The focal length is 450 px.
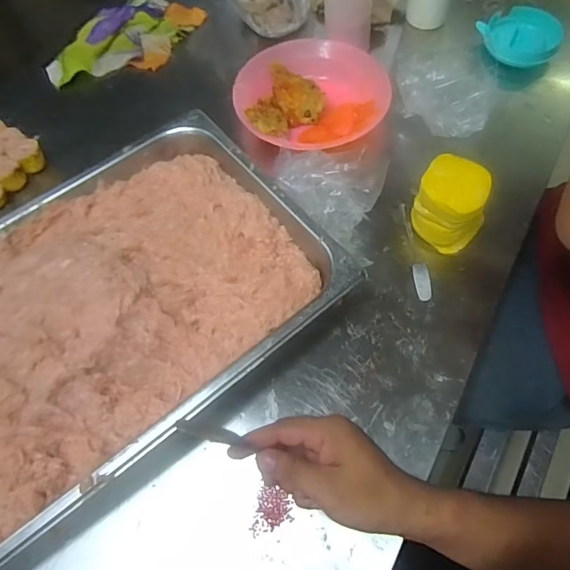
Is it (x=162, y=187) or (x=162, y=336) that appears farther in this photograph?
(x=162, y=187)

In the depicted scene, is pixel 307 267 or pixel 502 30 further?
pixel 502 30

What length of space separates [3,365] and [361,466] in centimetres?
35.4

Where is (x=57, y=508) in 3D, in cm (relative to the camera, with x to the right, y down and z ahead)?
(-18.7, 18.7, 39.5)

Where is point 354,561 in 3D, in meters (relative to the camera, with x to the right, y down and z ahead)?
(0.066, 0.259, 0.407)

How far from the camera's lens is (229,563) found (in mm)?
420

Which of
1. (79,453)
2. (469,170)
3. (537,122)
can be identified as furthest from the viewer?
(537,122)

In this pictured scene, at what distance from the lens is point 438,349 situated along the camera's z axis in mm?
493

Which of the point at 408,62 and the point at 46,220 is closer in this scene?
the point at 46,220

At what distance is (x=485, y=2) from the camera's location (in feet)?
2.602

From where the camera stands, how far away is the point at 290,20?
740 mm

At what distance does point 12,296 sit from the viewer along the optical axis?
1.627 ft

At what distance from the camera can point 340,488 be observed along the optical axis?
11.89 inches

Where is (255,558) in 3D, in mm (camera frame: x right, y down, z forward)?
(-27, 256, 419)

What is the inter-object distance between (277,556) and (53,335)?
305mm

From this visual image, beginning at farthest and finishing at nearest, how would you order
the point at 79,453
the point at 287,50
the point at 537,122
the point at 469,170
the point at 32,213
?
the point at 287,50 > the point at 537,122 > the point at 32,213 > the point at 469,170 > the point at 79,453

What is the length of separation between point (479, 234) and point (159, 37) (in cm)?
59.7

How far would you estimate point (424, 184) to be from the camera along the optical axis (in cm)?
50.7

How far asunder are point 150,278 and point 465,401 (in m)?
0.417

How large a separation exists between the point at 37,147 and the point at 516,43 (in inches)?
28.52

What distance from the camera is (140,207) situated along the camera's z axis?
1.874 feet

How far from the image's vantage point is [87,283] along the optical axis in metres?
0.499

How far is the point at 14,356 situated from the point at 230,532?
266mm
